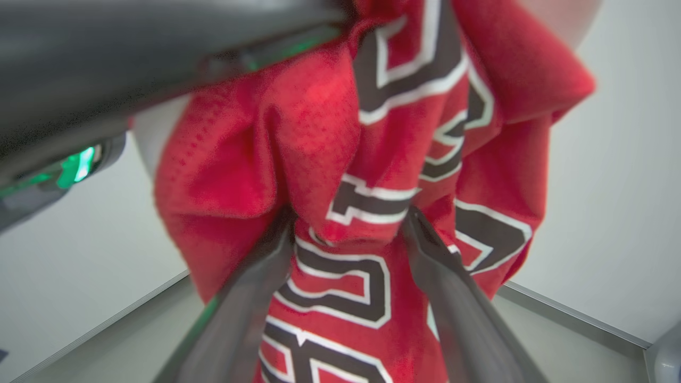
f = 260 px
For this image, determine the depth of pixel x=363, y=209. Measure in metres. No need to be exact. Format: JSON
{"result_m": 0.08}

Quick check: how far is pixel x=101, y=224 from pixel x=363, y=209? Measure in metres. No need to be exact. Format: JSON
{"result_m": 0.58}

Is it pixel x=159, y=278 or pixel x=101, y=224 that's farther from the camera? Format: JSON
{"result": "pixel x=159, y=278"}

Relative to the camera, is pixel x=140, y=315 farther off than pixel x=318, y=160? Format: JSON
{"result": true}

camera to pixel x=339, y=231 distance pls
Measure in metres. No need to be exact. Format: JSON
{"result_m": 0.08}

